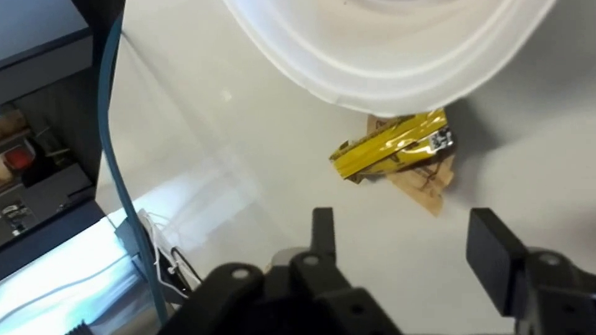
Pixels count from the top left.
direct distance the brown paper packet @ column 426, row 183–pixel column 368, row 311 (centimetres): 14.4
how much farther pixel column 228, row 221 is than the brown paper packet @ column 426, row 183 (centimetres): 32.2
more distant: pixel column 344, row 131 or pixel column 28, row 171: pixel column 28, row 171
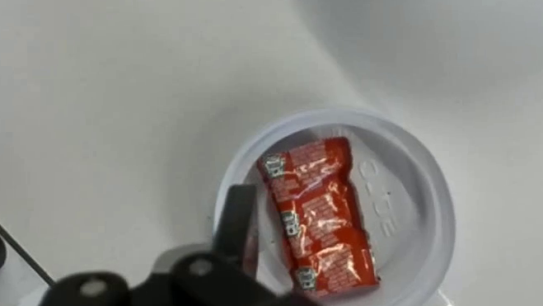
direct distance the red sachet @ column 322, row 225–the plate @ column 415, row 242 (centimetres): 3.9
